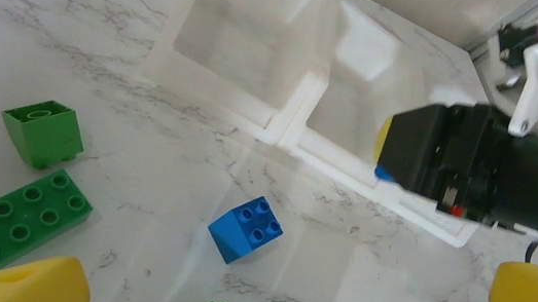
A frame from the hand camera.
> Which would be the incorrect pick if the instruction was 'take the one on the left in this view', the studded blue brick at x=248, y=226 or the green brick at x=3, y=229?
The studded blue brick
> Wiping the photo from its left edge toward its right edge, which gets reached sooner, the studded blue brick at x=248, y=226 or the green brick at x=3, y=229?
The green brick
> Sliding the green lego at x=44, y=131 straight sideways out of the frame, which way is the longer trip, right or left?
Right
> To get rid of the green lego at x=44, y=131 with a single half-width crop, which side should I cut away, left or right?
Left
